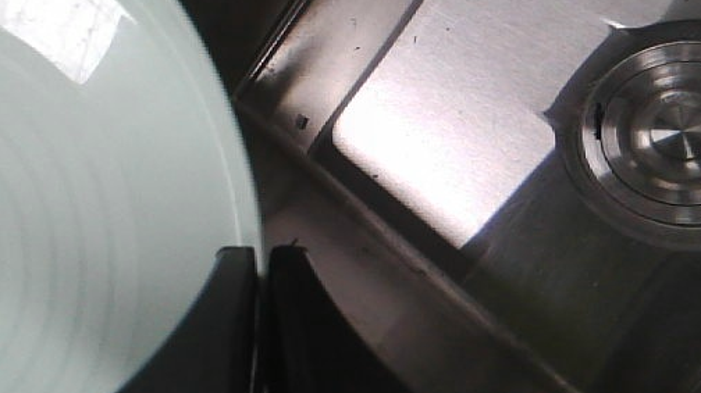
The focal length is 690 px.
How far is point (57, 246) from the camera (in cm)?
15.6
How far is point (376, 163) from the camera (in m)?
0.496
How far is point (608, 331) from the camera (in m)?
0.406
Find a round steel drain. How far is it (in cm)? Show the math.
Pixel: (647, 113)
Endpoints: (645, 50), (645, 217)
Size in the image = 217 - 50 = 167 px
Real size ≈ 10.1 cm
Distance from the camera = focal length * real size / size in the image = 690 * 10.1 / 167 = 41.7 cm
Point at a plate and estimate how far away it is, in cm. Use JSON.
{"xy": [35, 175], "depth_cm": 15.8}
